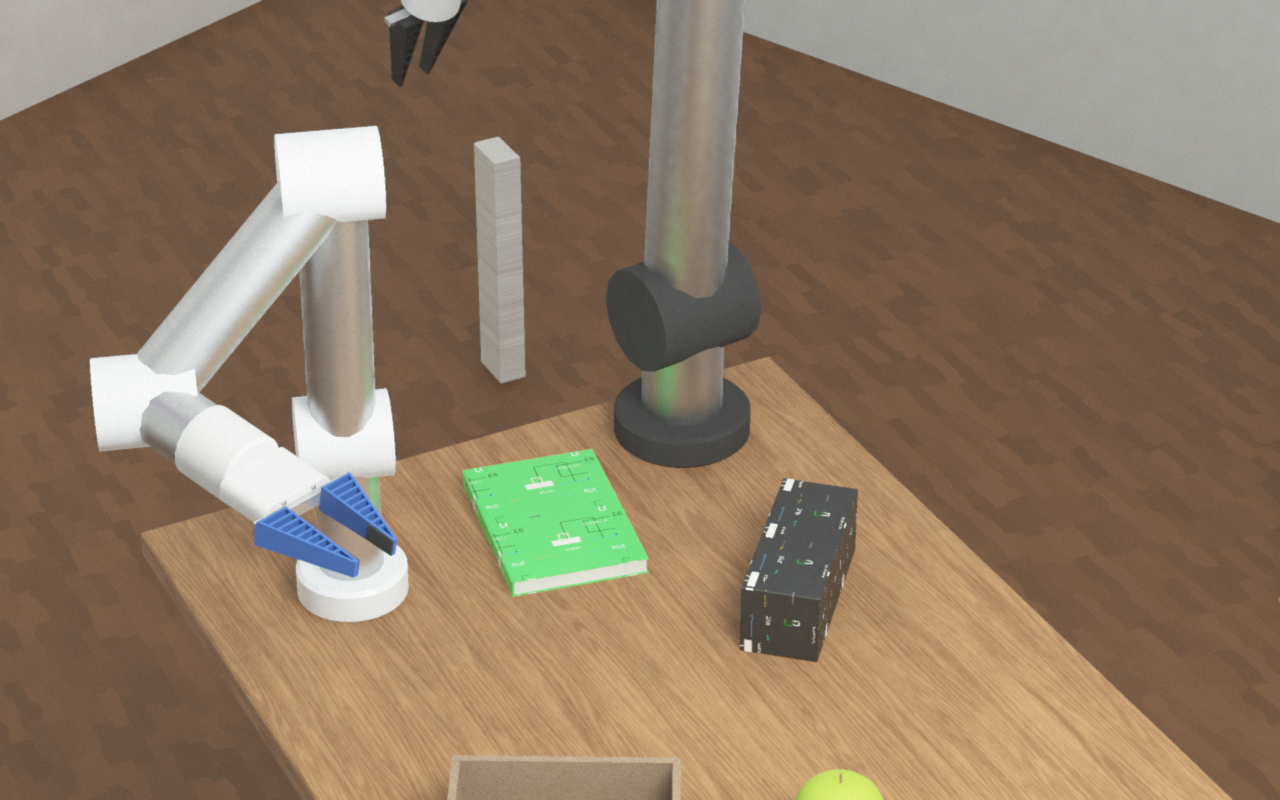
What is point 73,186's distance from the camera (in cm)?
521.3

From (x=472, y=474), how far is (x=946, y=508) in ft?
5.00

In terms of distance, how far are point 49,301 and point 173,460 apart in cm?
242.6

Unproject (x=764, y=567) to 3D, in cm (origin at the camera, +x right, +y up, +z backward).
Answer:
(11.5, -15.5, -277.3)

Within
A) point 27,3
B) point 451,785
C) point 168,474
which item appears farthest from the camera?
point 27,3

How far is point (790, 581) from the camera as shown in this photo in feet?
9.04

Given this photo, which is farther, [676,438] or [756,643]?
[676,438]

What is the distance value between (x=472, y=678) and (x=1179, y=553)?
1804 mm

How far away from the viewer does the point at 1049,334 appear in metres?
4.80

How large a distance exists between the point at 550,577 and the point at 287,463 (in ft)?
1.38

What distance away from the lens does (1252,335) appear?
480.0cm

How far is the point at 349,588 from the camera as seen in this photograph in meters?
2.81

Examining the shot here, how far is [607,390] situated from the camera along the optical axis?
466.2 cm

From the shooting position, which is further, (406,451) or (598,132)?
(598,132)

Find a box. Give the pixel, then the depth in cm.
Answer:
(798, 570), 276.9 cm

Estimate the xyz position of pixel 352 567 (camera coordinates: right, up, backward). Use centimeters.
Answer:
(-23.4, -13.6, -243.6)

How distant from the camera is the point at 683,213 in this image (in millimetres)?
2901

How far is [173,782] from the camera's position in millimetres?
3873
